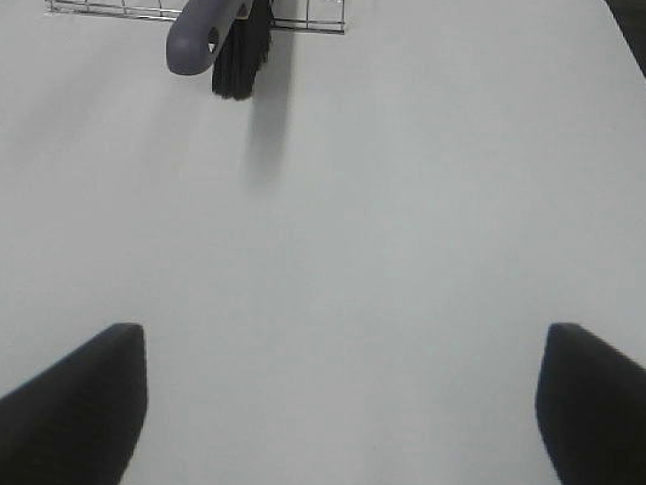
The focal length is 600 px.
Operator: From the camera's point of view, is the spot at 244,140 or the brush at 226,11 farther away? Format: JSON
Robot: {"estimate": "spot at 244,140"}
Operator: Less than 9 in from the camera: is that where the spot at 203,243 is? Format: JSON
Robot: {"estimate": false}
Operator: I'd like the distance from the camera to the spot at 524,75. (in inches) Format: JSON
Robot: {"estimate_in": 22.7}
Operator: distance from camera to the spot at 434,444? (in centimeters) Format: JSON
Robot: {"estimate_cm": 36.2}
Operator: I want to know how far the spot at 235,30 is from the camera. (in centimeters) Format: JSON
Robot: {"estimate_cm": 51.9}
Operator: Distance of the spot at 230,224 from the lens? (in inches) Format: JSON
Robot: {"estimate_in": 17.9}
